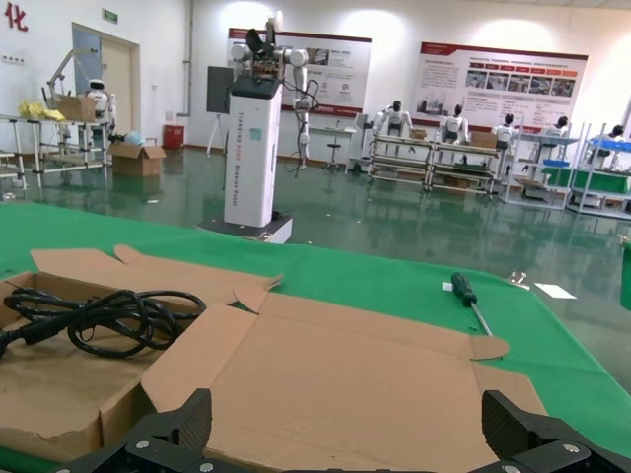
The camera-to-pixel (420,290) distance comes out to 0.67 m.
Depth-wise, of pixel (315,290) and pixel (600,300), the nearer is pixel (315,290).
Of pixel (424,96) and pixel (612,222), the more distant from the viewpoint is pixel (424,96).
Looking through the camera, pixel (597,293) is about 3.00 m away.
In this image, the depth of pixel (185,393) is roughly 0.30 m.
